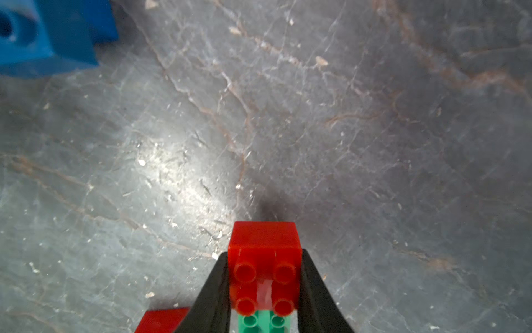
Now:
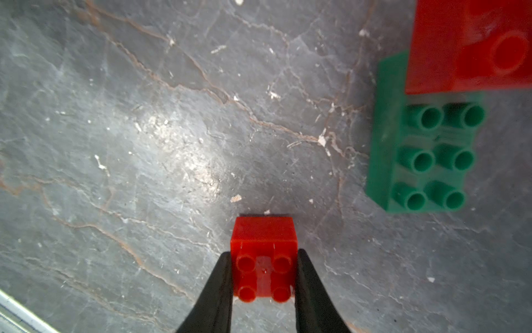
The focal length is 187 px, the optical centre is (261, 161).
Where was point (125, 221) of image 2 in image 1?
[56, 310]
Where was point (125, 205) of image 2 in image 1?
[56, 299]
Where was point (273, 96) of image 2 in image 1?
[173, 225]
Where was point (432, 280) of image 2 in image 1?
out of view
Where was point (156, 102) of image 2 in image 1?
[81, 228]
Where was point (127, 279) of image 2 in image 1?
out of view
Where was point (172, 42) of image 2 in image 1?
[91, 187]
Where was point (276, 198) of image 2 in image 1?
[182, 295]
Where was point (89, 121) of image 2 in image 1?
[24, 238]
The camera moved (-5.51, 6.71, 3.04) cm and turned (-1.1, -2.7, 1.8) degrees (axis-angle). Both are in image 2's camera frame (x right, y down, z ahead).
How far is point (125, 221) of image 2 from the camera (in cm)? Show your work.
Match in image 1: (56, 310)
Lens distortion: small, but non-square pixels can throw off triangulation
Estimated depth ≈ 10.9 cm
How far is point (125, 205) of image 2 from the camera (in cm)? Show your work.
Match in image 1: (56, 299)
Lens distortion: small, but non-square pixels can throw off triangulation
Estimated depth ≈ 10.6 cm
